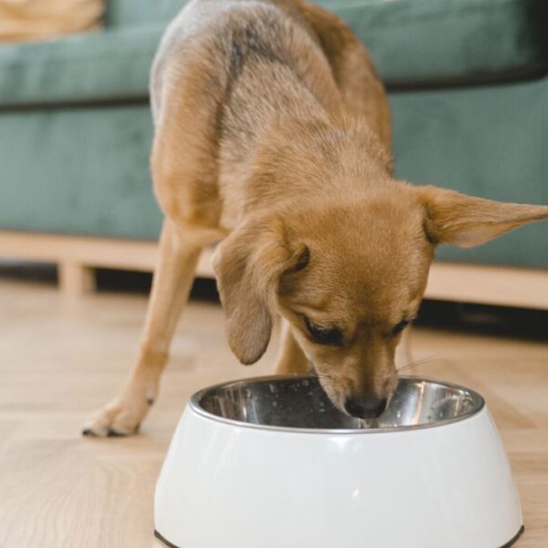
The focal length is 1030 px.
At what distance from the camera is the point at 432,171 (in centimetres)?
248

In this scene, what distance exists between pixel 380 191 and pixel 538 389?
0.74 m

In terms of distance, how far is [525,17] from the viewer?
7.43 ft

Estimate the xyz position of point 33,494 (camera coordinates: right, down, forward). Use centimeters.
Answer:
(-33, 30, 141)

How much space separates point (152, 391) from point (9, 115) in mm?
1889

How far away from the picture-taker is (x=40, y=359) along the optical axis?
2390mm

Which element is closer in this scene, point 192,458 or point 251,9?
point 192,458

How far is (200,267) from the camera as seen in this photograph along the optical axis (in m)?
2.95

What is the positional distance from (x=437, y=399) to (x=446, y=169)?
111cm

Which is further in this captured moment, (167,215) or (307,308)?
(167,215)

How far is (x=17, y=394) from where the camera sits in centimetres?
204

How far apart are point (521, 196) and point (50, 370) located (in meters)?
1.13

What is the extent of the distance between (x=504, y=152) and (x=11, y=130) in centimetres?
177

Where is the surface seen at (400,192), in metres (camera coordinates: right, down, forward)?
(0.18, -0.12, 1.49)

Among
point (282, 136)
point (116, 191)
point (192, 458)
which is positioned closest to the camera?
point (192, 458)

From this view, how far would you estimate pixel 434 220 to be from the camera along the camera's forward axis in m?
1.47

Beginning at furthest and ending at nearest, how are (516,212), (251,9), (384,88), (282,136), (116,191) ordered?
1. (116,191)
2. (384,88)
3. (251,9)
4. (282,136)
5. (516,212)

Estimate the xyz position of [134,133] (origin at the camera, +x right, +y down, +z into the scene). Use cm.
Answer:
(-41, -41, 307)

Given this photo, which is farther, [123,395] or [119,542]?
[123,395]

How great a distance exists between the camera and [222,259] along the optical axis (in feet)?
4.36

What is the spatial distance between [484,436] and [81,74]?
223cm

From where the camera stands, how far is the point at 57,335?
272cm

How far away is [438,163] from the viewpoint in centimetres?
247
